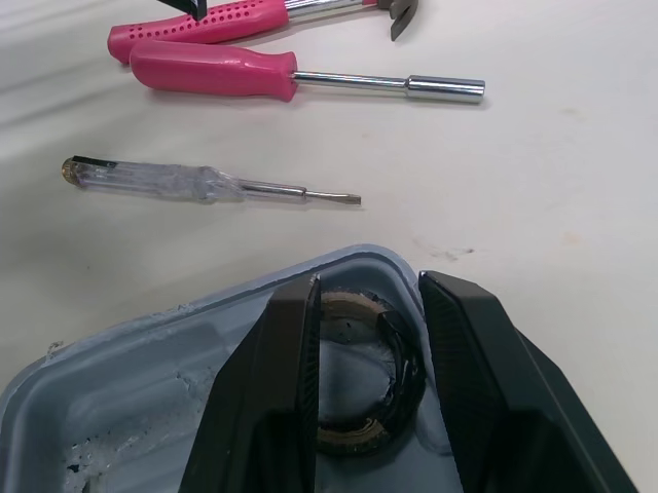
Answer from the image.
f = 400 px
I'm trying to figure out if pixel x=359, y=127 or pixel x=332, y=365 is closer to the camera. Which?
a) pixel x=332, y=365
b) pixel x=359, y=127
a) pixel x=332, y=365
How far off is pixel x=162, y=352 from whoever took this picture?
a) 114 millimetres
b) 63 millimetres
c) 205 millimetres
d) 35 millimetres
a) 114 millimetres
What's the depth of pixel x=263, y=216 in this frame?
a) 101 millimetres
b) 155 millimetres
c) 66 millimetres
b) 155 millimetres
Distance, pixel x=362, y=461 to pixel x=460, y=237?
a) 161 millimetres
b) 79 millimetres
b) 79 millimetres
Relative to the camera, is pixel x=362, y=316 farther off than pixel x=460, y=237?
a) Yes
b) No
b) No
